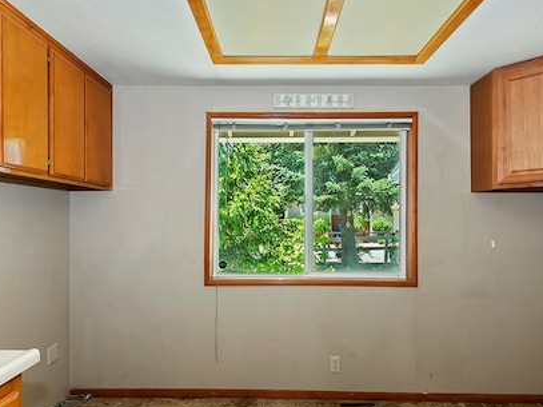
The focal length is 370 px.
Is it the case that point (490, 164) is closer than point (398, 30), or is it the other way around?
point (398, 30)

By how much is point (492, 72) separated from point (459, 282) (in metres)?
1.46

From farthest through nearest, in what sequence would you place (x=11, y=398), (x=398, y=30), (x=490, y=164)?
(x=490, y=164) > (x=398, y=30) > (x=11, y=398)

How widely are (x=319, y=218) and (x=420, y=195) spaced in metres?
0.77

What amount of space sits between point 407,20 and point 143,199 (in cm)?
208

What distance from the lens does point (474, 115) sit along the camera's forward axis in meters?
2.66

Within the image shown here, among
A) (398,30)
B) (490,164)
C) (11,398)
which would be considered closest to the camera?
(11,398)

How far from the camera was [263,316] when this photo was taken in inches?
107

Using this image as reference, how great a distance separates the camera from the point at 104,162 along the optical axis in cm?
265

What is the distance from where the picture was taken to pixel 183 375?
2.70 m

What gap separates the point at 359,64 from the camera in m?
2.39

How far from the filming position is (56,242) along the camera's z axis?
2.62 meters

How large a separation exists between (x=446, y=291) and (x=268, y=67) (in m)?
2.03

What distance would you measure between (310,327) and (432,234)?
45.1 inches

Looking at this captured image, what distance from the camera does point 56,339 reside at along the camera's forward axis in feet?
8.50

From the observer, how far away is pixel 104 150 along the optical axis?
2.65 m

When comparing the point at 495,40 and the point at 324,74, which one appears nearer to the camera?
the point at 495,40

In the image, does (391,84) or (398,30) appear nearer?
(398,30)

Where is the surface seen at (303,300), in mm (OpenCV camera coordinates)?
(241, 732, 2718)

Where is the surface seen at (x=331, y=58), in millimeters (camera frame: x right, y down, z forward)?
(376, -902, 2325)

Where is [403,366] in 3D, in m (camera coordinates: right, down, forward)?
(0.98, 1.21, 2.66)

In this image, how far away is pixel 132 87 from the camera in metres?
2.81

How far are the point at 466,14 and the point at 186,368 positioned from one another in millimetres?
2810
